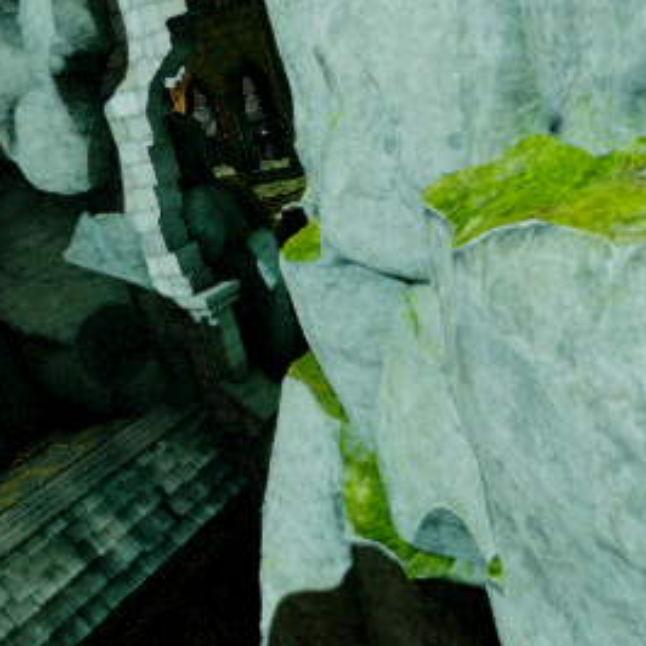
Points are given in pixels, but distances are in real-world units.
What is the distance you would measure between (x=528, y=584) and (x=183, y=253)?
1147 centimetres

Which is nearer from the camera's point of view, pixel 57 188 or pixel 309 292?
pixel 309 292

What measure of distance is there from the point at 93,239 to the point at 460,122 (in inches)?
457

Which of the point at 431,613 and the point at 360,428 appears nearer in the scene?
the point at 431,613

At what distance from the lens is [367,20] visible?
4.34m

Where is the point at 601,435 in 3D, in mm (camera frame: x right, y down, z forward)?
(843, 331, 2321)

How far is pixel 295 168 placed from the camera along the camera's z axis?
30950mm

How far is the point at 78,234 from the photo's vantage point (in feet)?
47.5

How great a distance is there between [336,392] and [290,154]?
2700 cm

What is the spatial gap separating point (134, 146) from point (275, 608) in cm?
893

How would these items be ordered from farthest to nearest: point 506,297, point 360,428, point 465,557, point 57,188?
point 57,188 → point 360,428 → point 465,557 → point 506,297

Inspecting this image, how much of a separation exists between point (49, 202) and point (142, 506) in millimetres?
5495

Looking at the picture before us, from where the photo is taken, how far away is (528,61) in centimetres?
351

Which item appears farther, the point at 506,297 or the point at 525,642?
the point at 525,642

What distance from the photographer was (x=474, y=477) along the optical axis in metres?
4.30

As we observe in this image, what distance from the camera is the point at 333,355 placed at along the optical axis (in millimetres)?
5668

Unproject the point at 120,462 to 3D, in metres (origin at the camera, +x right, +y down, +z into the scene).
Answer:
(-3.35, 2.26, 14.31)

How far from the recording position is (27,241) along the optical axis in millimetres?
14212

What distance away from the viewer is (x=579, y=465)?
251 centimetres

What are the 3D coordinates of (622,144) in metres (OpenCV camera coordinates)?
(1.10, -0.65, 2.66)

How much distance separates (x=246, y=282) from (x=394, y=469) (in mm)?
10475

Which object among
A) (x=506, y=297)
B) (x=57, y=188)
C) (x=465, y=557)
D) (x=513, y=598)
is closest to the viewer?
(x=506, y=297)

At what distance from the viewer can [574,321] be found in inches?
89.8
